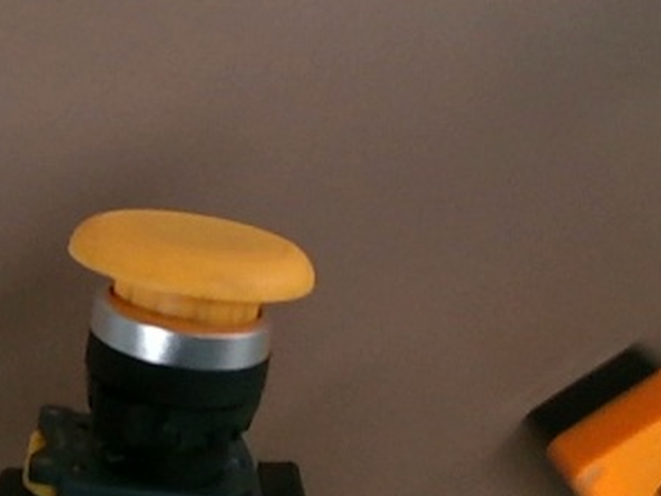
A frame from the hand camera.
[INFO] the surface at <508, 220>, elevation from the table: 0 centimeters.
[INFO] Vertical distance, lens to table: 43 centimeters.
